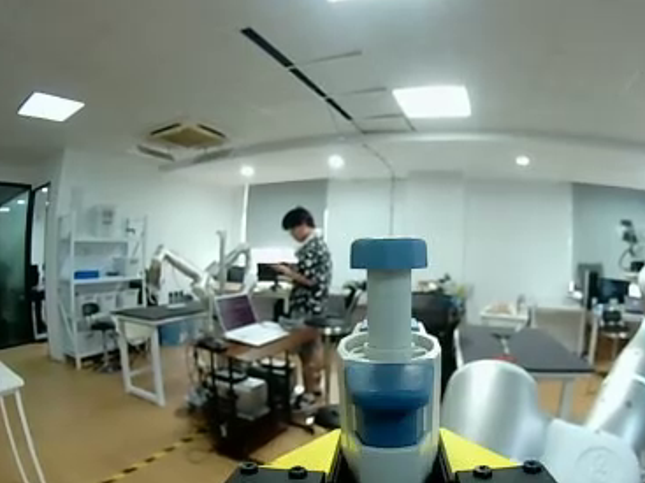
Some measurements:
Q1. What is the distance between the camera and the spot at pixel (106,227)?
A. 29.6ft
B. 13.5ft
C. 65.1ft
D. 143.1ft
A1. B. 13.5ft

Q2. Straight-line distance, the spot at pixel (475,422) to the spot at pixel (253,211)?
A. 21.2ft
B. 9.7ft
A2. A. 21.2ft

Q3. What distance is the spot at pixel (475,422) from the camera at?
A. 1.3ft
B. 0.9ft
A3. B. 0.9ft

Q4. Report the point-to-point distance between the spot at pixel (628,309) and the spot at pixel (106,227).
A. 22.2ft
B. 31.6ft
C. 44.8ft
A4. A. 22.2ft

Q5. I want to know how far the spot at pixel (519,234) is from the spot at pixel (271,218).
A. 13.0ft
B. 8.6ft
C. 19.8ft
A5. A. 13.0ft

